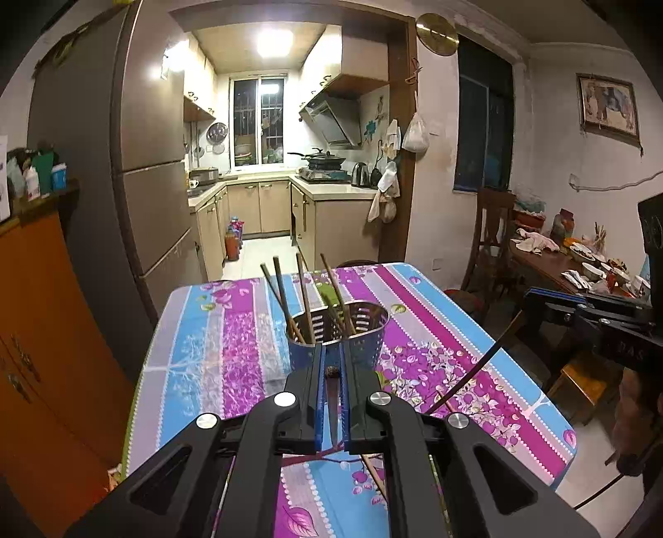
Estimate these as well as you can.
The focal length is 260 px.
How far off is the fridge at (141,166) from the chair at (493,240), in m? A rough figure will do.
2.33

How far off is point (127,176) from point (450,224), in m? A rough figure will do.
1.93

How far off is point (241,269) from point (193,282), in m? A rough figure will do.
1.30

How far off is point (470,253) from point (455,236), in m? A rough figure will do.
0.26

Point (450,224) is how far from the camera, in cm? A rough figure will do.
173

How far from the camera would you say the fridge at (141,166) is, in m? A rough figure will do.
0.62

